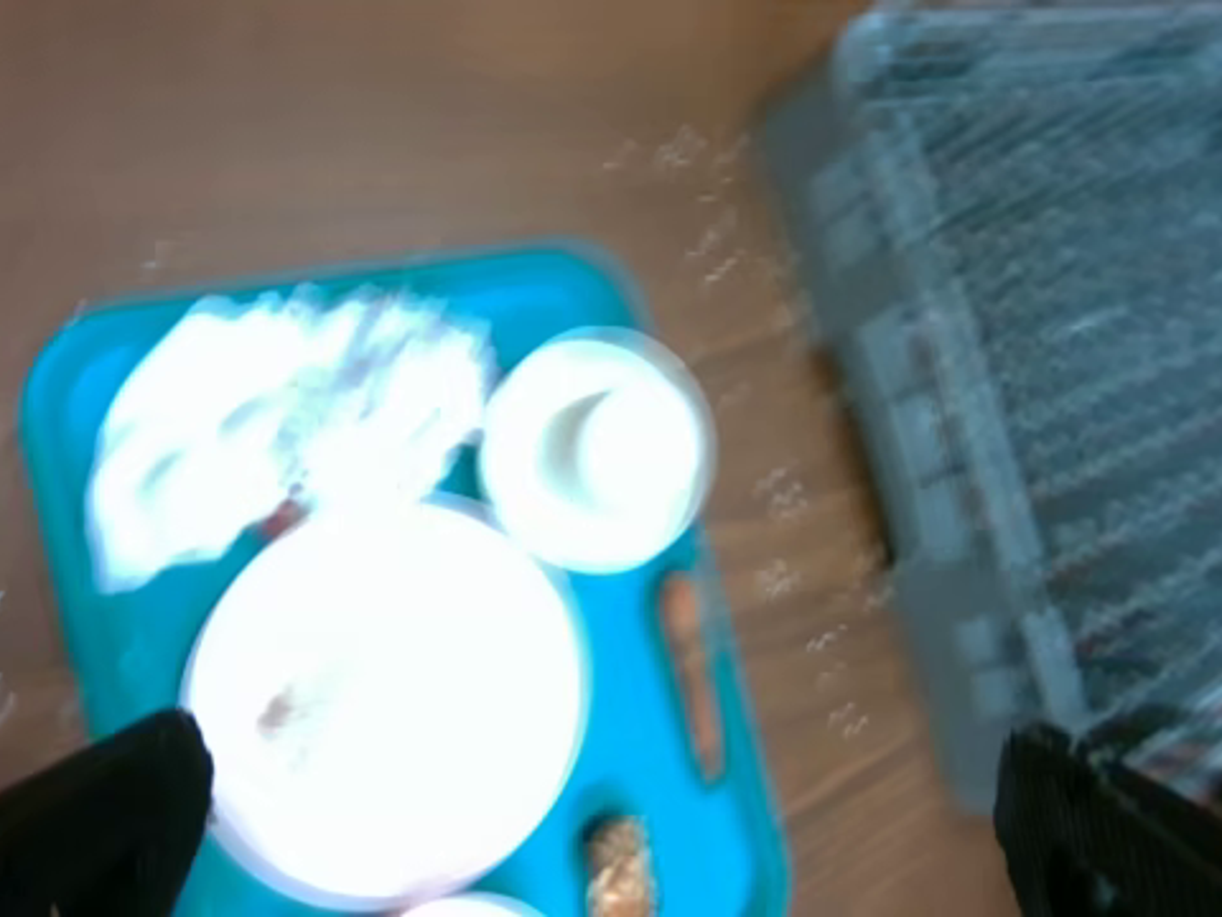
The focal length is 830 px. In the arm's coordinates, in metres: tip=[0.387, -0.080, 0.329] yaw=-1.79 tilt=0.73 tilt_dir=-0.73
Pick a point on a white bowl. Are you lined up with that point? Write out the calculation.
White bowl: pixel (385, 676)
Where the gripper would land if lowered vertically: (323, 634)
Error right in the image ≈ 0.030 m
Error up in the image ≈ -0.020 m
Image right, in the arm's axes = (cos(yaw), sin(yaw)) = (cos(-1.79), sin(-1.79)) = (-0.217, -0.976)
Image up, in the arm's axes = (-sin(yaw), cos(yaw)) = (0.976, -0.217)
Move = error right · image right + error up · image up = 0.030 · (-0.217, -0.976) + (-0.020) · (0.976, -0.217) = (-0.026, -0.025) m
New position = tip + move = (0.387, -0.080) + (-0.026, -0.025) = (0.361, -0.105) m
Distance to move = √((-0.026)² + (-0.025)²) = 0.036 m
Lined up (within 0.02 m)? 0.036 ≥ 0.02, so no
